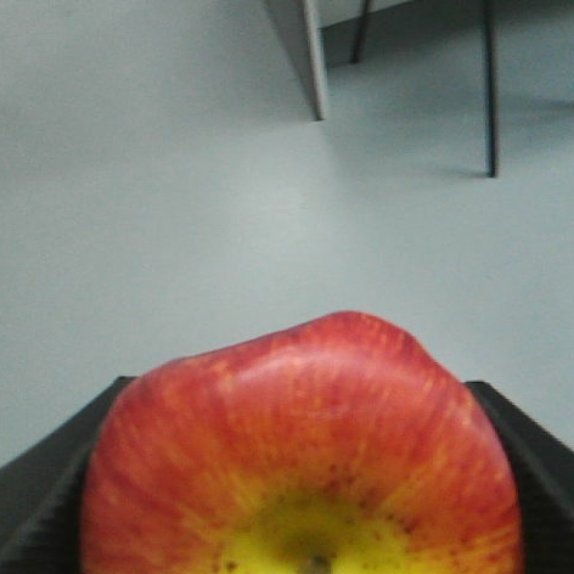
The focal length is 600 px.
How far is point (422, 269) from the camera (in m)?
1.234
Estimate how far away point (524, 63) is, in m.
1.478
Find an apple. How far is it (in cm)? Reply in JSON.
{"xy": [311, 452], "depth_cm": 8.5}
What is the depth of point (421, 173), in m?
1.355
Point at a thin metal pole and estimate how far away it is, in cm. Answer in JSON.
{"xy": [490, 51], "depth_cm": 117.6}
